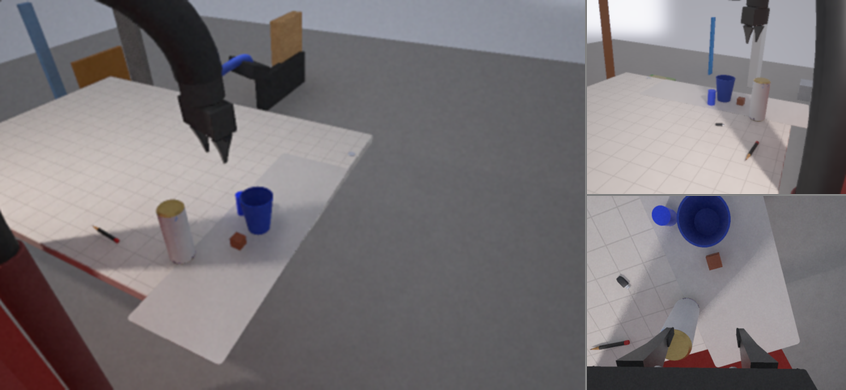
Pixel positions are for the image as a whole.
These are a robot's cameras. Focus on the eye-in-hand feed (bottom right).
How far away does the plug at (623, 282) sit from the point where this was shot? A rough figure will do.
Approximately 37 centimeters.
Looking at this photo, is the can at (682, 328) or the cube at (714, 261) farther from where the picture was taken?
The cube, I'd say.
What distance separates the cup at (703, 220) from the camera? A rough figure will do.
Its depth is about 33 centimeters.
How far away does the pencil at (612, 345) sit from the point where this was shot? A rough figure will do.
I'd say 41 centimeters.
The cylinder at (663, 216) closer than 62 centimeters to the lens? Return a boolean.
True
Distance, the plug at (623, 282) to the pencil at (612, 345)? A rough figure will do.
roughly 15 centimeters
